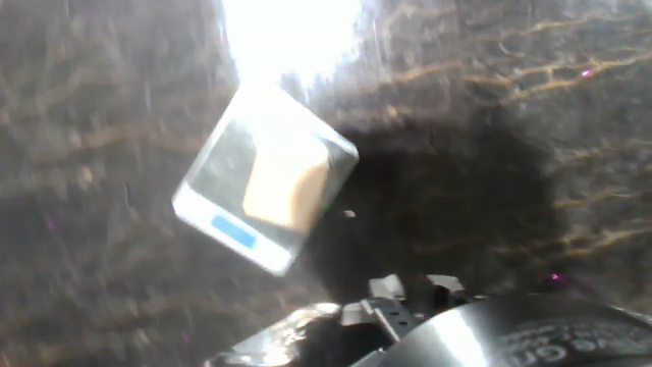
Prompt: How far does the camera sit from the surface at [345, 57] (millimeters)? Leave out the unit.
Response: 369

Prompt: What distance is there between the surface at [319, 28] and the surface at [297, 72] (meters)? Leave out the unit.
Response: 0.038

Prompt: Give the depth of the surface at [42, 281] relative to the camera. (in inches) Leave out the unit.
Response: 15.9

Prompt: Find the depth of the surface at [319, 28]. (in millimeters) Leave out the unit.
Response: 363

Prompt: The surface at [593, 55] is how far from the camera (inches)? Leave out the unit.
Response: 14.8

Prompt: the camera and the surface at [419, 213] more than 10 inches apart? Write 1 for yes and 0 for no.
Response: 1

